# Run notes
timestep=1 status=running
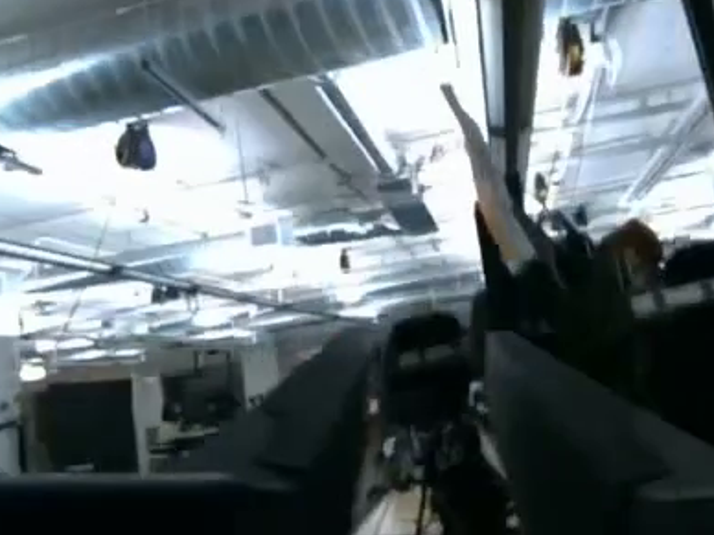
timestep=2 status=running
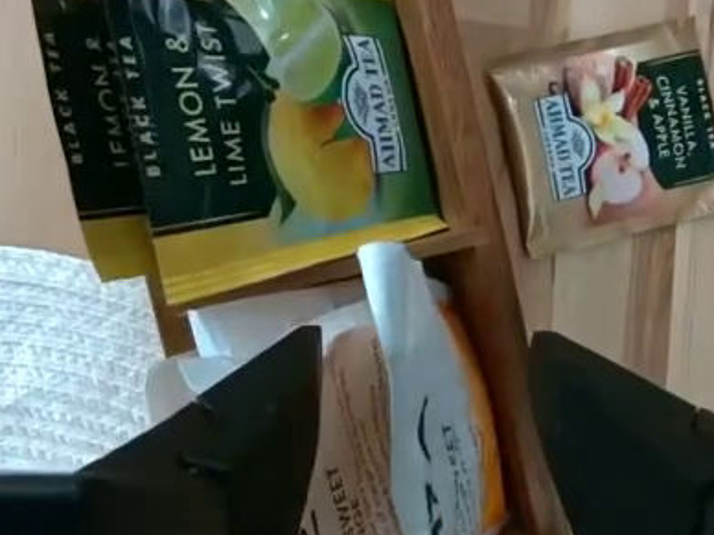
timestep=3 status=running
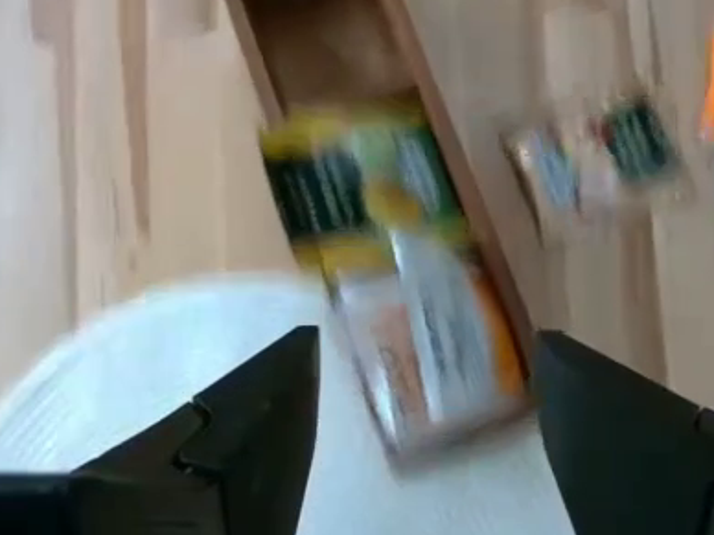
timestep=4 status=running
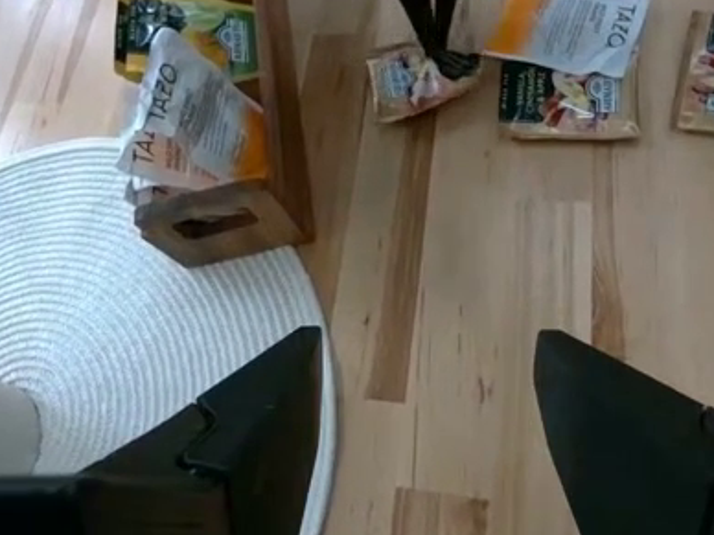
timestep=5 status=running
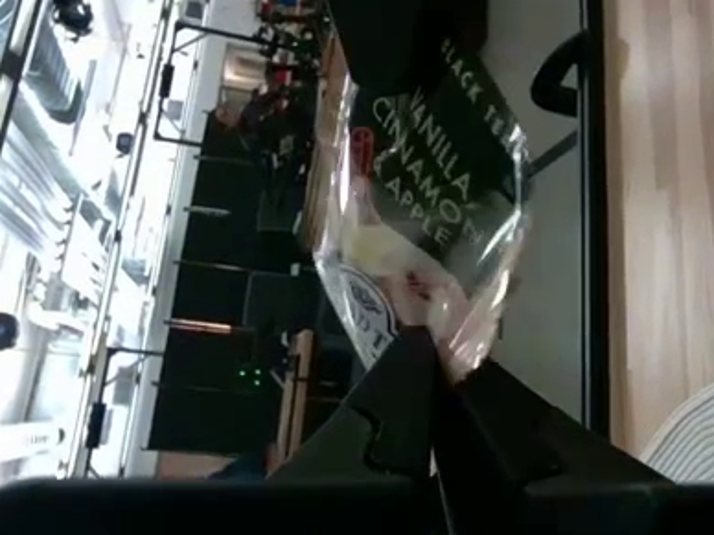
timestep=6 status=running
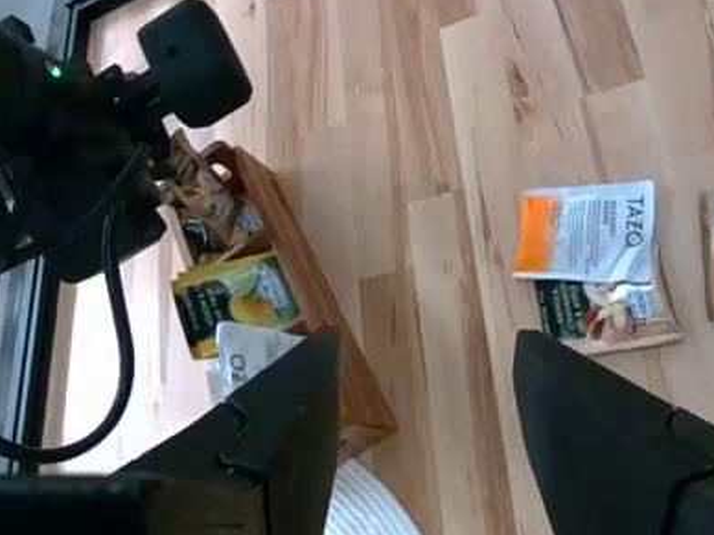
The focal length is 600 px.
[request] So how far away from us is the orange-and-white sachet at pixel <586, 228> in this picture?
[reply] 0.36 m
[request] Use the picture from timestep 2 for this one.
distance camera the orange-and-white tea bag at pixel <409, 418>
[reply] 0.11 m
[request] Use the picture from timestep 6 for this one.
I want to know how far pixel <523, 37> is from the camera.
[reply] 0.43 m
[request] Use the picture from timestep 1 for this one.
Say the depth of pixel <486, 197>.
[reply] 0.26 m
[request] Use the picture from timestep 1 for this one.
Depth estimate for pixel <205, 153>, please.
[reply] 4.19 m
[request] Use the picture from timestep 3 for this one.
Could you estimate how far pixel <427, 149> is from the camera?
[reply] 0.28 m
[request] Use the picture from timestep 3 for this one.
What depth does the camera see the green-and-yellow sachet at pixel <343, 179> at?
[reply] 0.25 m
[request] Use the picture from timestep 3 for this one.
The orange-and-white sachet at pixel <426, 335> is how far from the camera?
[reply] 0.23 m
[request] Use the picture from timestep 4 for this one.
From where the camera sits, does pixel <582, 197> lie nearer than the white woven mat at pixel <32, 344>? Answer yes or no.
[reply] Yes
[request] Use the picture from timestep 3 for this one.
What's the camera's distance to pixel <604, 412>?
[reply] 0.08 m
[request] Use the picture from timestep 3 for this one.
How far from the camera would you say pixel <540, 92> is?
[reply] 0.31 m
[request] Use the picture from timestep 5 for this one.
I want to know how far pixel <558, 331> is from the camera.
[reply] 2.32 m
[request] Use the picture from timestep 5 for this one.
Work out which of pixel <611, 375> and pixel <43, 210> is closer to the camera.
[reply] Pixel <611, 375>
